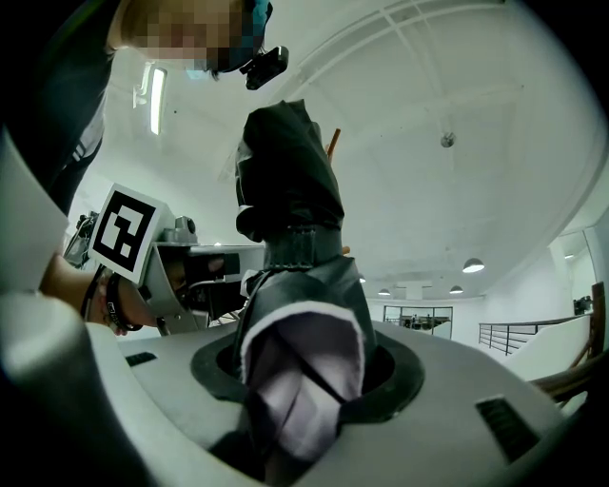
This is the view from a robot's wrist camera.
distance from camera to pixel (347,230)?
3939 millimeters

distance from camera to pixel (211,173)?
2749 millimeters

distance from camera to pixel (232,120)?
1768 millimeters

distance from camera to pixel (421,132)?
1424 millimeters

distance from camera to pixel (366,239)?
4034 millimeters

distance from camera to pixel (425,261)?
3947 millimeters

